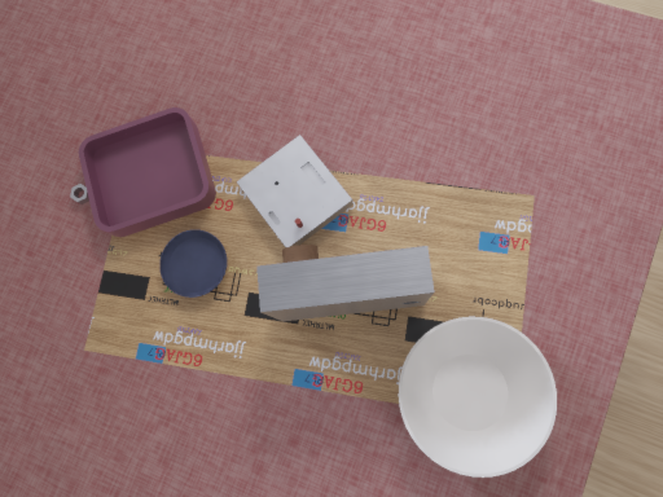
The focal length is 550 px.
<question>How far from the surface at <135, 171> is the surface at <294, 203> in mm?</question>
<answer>258 mm</answer>
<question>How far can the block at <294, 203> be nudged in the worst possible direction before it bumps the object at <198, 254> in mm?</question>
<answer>70 mm</answer>
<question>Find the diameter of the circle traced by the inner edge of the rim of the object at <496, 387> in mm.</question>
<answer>186 mm</answer>
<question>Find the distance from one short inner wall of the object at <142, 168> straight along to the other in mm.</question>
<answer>160 mm</answer>
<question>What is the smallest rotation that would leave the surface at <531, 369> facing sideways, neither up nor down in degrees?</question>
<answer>40 deg</answer>
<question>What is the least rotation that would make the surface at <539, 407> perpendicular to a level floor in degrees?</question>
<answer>40 deg</answer>
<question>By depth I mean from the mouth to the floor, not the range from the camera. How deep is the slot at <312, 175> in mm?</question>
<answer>4 mm</answer>
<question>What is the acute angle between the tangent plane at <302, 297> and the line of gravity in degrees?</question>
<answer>90 deg</answer>
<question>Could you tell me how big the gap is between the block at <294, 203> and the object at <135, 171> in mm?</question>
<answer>38 mm</answer>
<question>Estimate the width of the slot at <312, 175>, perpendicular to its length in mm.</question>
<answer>16 mm</answer>
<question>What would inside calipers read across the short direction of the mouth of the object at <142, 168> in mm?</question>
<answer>140 mm</answer>
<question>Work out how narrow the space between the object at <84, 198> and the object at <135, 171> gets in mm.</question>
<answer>9 mm</answer>
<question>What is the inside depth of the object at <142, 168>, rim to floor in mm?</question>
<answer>28 mm</answer>
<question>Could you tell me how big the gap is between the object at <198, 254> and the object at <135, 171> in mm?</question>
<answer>29 mm</answer>
